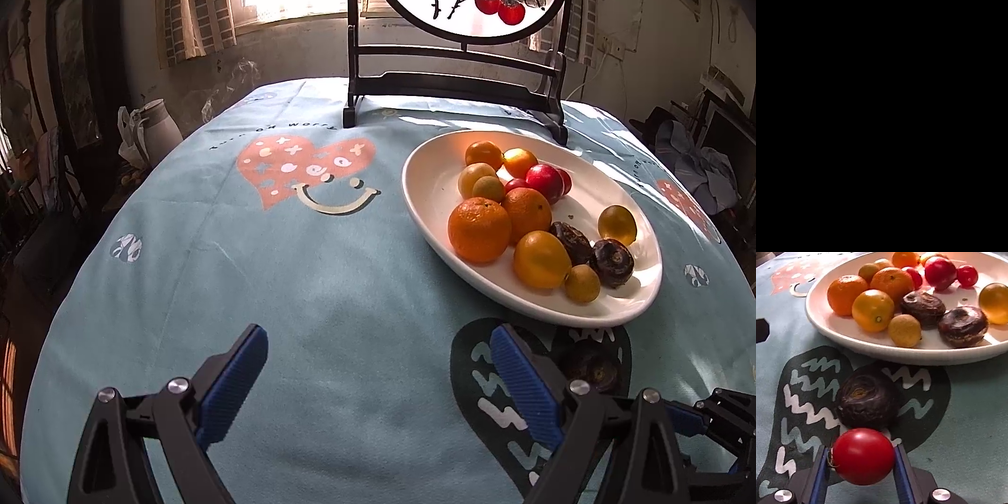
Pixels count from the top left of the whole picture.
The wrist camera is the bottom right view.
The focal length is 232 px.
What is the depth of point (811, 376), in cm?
20.1
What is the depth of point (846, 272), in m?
0.282
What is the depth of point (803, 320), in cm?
26.3
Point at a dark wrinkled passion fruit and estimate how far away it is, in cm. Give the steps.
Location: (868, 400)
Edges: (845, 426), (890, 379)
Apparent span = sqrt((890 - 845)^2 + (426 - 379)^2) = 65 px
Physical span ≈ 4.3 cm
Depth = focal length * physical span / apparent span = 232 * 4.3 / 65 = 15.3 cm
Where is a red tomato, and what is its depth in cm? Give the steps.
Location: (863, 456)
Edges: (840, 435), (886, 476)
Apparent span = sqrt((886 - 840)^2 + (476 - 435)^2) = 62 px
Physical span ≈ 3.1 cm
Depth = focal length * physical span / apparent span = 232 * 3.1 / 62 = 11.6 cm
